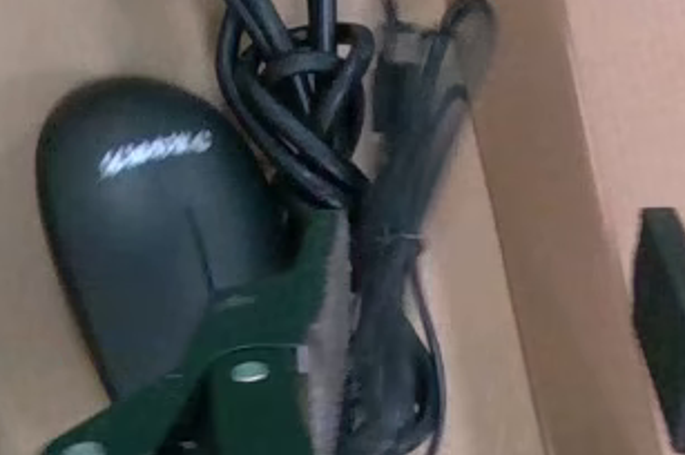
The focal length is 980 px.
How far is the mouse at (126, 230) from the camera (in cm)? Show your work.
Real size ≈ 6.2 cm
Opposite edges: (51, 262), (261, 174)
Apparent size = √((261 − 51)² + (262 − 174)²) = 228 px
Distance from the camera = focal length × real size ÷ apparent size = 980 × 6.2 ÷ 228 = 26.6 cm
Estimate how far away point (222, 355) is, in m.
0.120
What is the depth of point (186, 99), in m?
0.281
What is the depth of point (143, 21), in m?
0.305
